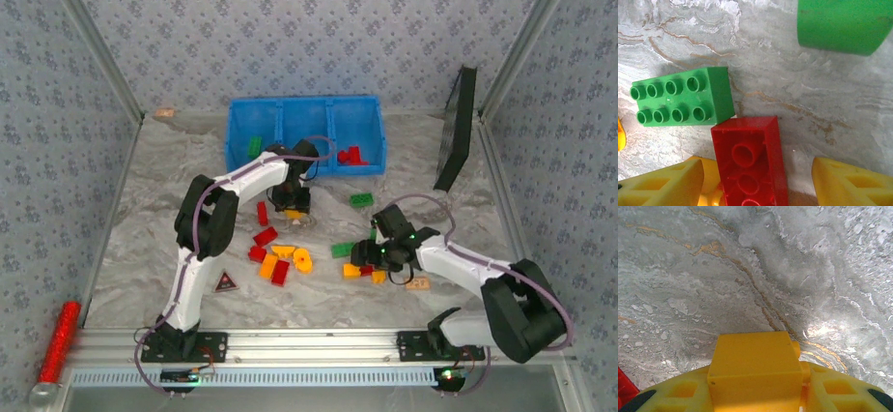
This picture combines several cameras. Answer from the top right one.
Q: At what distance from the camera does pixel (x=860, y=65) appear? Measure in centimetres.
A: 7.7 centimetres
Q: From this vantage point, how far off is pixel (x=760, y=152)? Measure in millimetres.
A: 90 millimetres
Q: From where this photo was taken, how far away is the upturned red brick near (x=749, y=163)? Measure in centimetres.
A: 8.6 centimetres
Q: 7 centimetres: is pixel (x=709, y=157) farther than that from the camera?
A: yep
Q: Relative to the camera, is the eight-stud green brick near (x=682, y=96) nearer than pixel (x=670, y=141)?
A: yep
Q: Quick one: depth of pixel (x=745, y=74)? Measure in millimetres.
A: 100 millimetres
